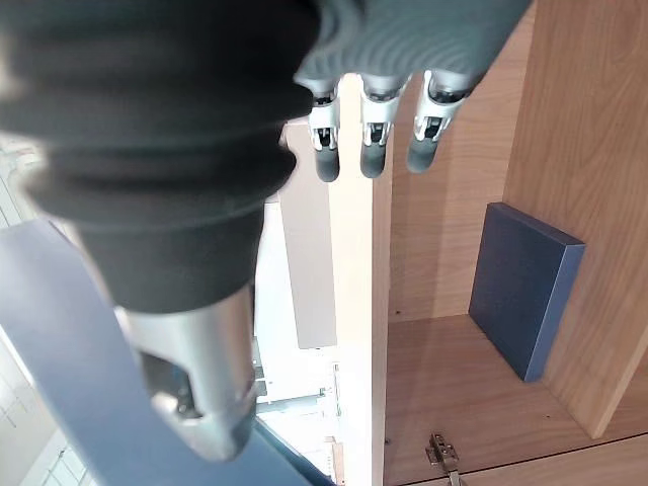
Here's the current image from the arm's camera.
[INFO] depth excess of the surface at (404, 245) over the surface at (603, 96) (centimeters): 19.0
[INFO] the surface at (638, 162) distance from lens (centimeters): 30.7
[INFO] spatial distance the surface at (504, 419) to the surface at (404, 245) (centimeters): 27.7
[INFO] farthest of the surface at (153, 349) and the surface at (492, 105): surface at (492, 105)
